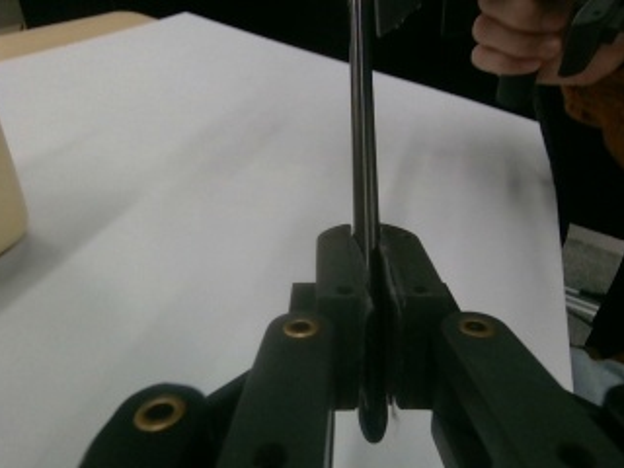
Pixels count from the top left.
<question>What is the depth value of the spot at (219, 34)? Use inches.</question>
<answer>Approximately 21.0 in.</answer>
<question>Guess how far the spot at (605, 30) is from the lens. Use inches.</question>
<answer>Approximately 6.8 in.</answer>
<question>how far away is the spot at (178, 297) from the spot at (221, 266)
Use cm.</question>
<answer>Approximately 3.1 cm.</answer>
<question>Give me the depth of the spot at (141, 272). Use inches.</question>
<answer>Approximately 8.9 in.</answer>
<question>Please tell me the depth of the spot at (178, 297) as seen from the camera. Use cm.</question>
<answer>Approximately 21.7 cm.</answer>
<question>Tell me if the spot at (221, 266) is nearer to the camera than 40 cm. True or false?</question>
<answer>True.</answer>
